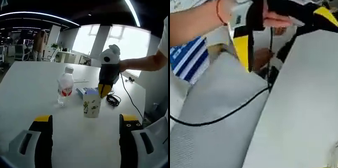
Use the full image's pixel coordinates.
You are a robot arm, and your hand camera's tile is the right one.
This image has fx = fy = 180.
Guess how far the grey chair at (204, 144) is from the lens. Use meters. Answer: 0.365 m
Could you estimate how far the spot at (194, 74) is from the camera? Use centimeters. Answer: 146.4 cm
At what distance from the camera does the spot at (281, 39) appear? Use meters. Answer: 0.946 m
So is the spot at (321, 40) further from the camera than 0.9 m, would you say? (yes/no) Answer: no
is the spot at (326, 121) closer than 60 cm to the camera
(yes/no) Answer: yes
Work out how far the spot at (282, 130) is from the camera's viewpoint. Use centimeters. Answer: 33.8 cm
